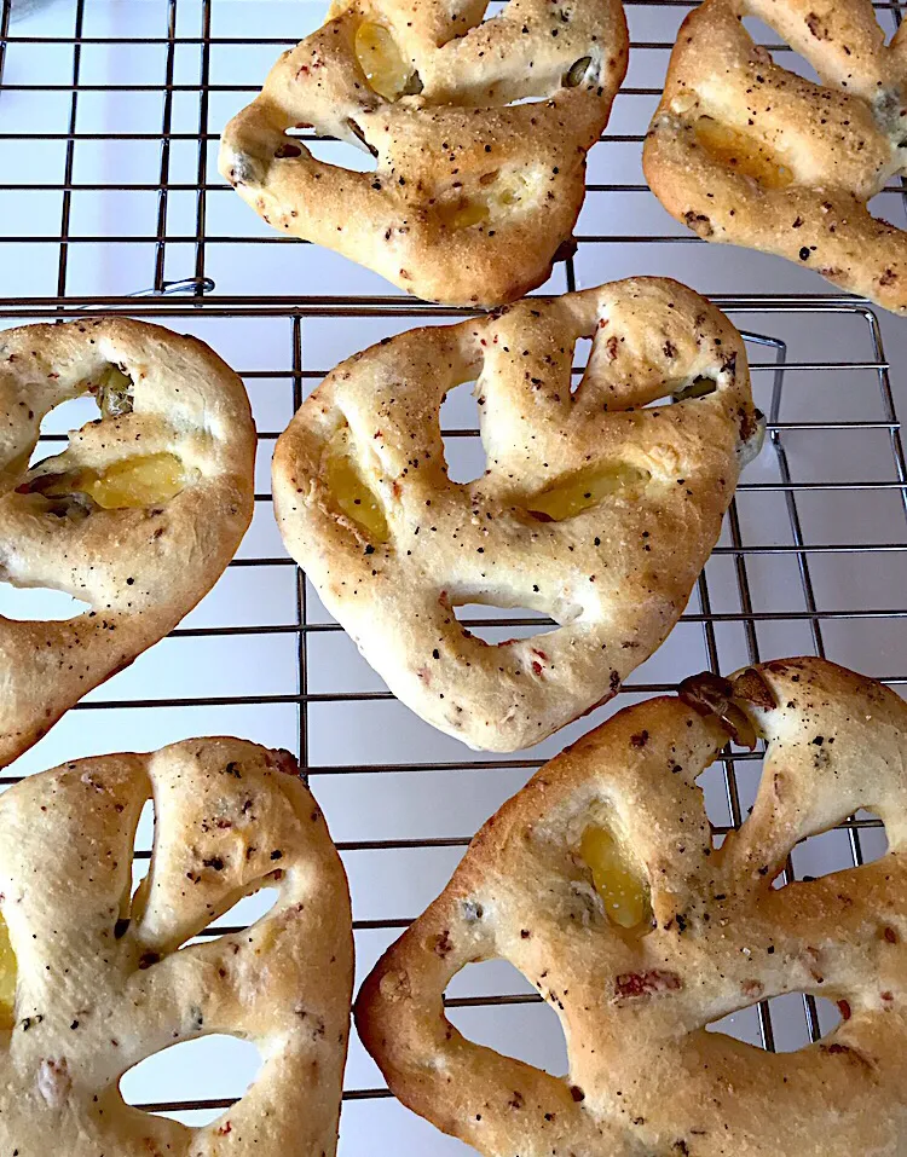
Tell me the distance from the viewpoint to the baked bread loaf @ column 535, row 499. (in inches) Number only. 20.9
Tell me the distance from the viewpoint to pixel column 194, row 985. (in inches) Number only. 18.4
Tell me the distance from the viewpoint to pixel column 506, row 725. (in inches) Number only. 19.9
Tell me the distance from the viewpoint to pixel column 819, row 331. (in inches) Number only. 27.3
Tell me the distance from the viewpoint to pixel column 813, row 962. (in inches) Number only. 19.2
